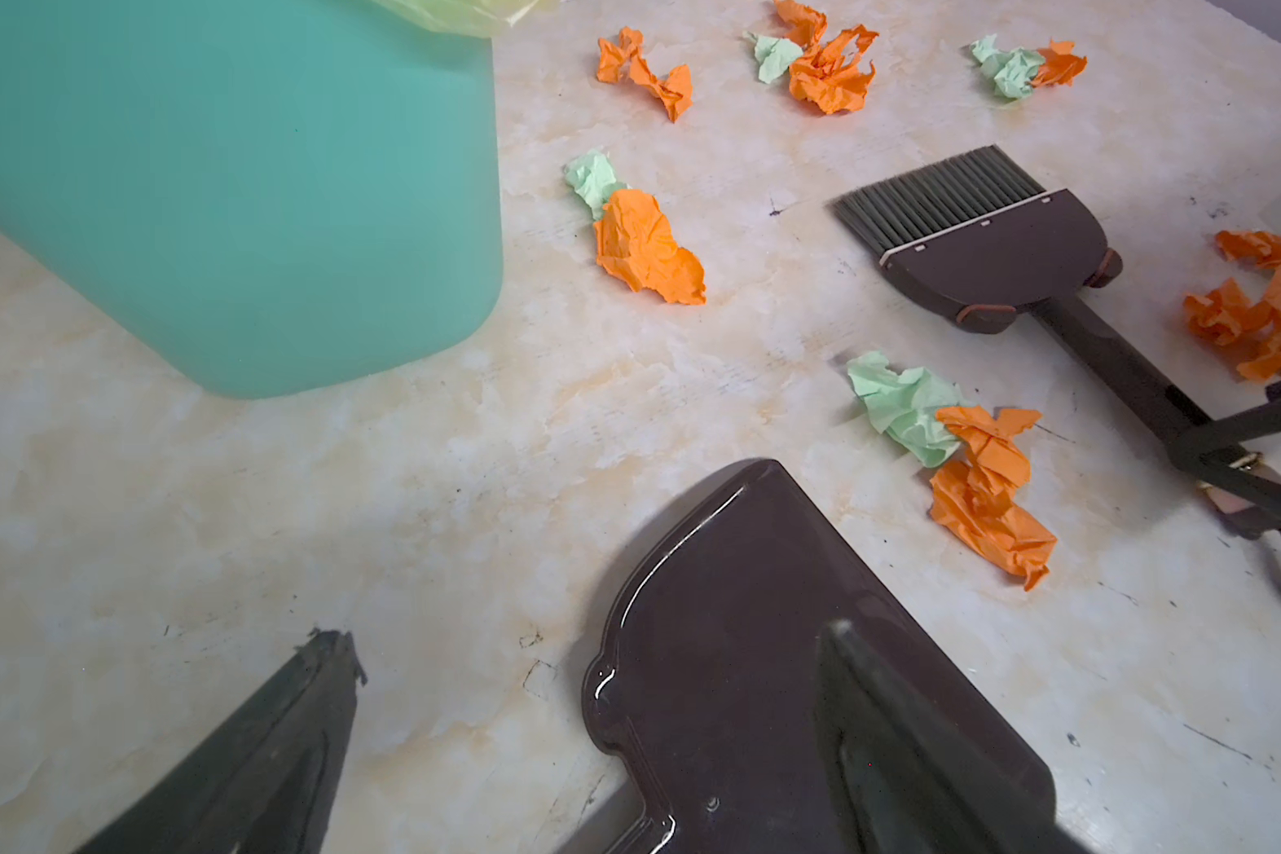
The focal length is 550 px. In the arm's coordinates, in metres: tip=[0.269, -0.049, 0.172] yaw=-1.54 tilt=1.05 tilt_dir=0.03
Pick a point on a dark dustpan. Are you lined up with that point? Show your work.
Dark dustpan: pixel (741, 614)
Going straight down, the gripper lands at: (575, 707)
Gap right in the picture ≈ 0.077 m
Gap up in the picture ≈ 0.034 m
Picture right, in the arm's axes = (cos(yaw), sin(yaw)) = (cos(-1.54), sin(-1.54)) = (0.031, -1.000)
Picture up, in the arm's axes = (-sin(yaw), cos(yaw)) = (1.000, 0.031)
Move = gap right × picture right + gap up × picture up = 0.077 × (0.031, -1.000) + 0.034 × (1.000, 0.031) = (0.036, -0.076) m
Target = tip + move = (0.269, -0.049) + (0.036, -0.076) = (0.305, -0.125) m
Distance to move = √(0.036² + (-0.076)²) = 0.084 m
Lined up (within 0.02 m)? 0.084 ≥ 0.02, so no
